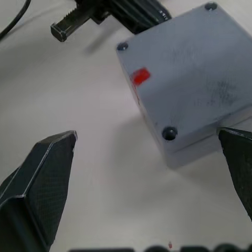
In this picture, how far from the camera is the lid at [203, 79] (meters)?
approx. 0.104 meters

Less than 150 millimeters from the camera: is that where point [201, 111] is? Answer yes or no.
yes

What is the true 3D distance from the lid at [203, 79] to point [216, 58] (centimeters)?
approx. 1.5 centimeters

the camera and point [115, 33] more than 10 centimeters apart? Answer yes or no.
yes

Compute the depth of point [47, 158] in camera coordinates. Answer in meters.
approx. 0.070 meters

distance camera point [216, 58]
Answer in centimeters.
approx. 10.8 centimeters

